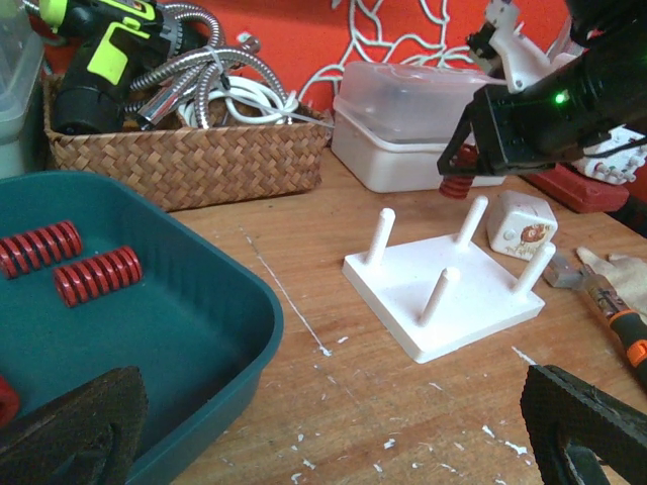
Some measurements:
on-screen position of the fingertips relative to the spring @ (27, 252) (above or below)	Below.
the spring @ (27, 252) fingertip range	294 mm.
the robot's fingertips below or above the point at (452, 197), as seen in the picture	Below.
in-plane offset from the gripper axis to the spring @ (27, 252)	Left 224 mm / down 55 mm.
